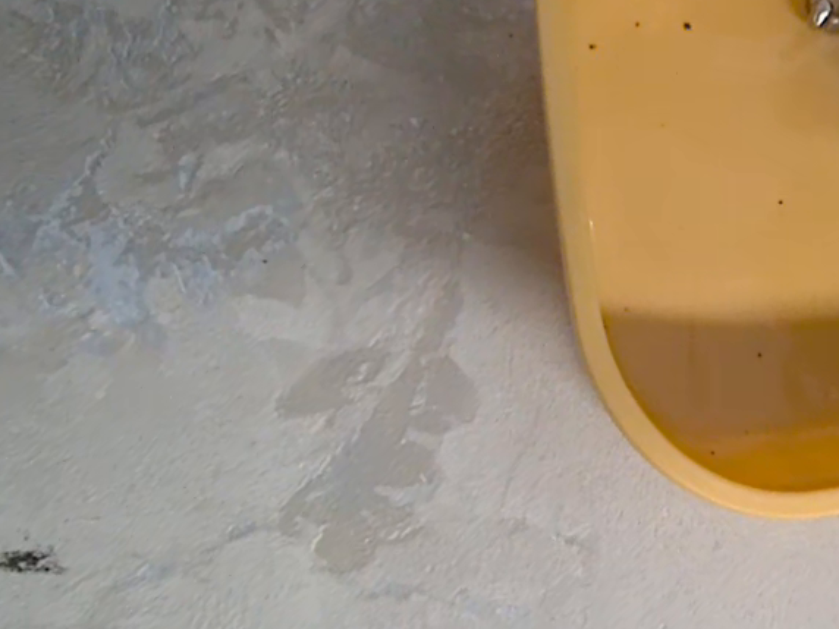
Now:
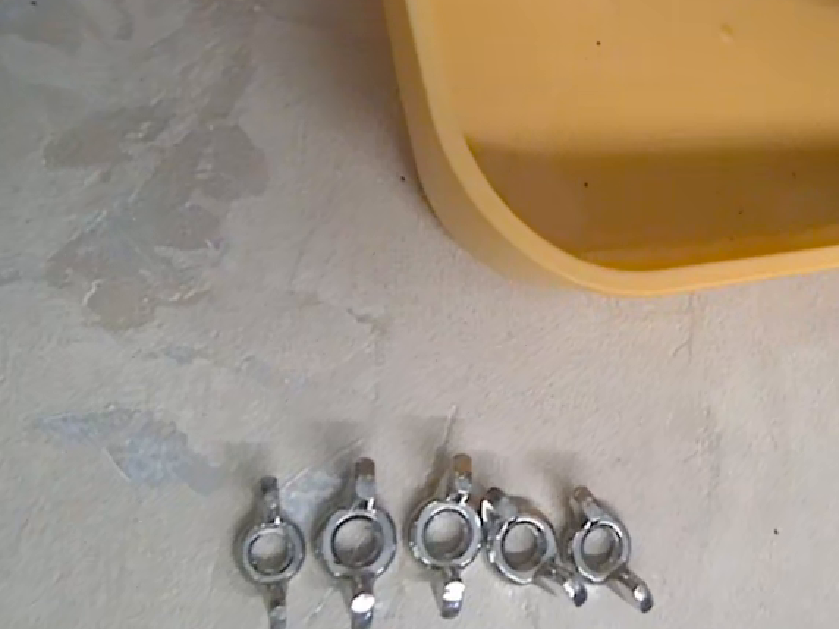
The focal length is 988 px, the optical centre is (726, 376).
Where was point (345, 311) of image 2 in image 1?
[553, 534]
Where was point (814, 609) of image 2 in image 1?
out of view
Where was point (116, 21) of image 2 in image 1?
[338, 267]
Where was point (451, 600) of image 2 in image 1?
out of view
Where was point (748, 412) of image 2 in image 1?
out of view
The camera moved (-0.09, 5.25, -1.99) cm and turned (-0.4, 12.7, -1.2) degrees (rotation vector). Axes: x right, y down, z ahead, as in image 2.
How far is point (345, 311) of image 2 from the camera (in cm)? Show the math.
Same point in image 1: (553, 534)
Lens distortion: small, but non-square pixels can throw off triangulation
Depth ≈ 26.7 cm
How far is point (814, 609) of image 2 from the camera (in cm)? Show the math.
Same point in image 1: out of view, so can't triangulate
Depth ≈ 33.0 cm
